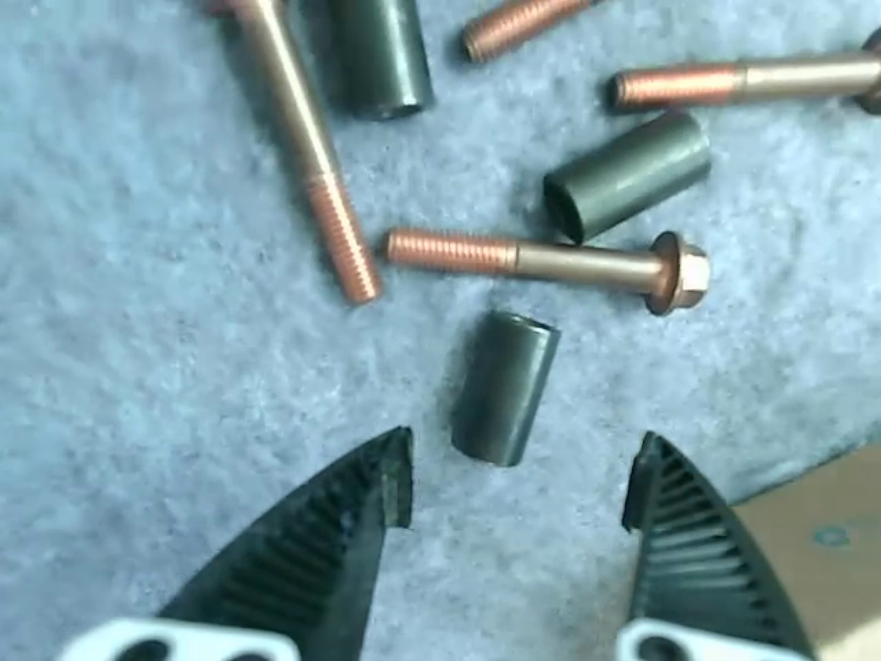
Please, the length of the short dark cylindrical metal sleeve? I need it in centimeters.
3.5

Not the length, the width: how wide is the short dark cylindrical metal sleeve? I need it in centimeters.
1.9

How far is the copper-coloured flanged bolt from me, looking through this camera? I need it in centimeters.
14.3

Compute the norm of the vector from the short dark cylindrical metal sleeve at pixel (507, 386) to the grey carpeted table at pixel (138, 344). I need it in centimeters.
8.4

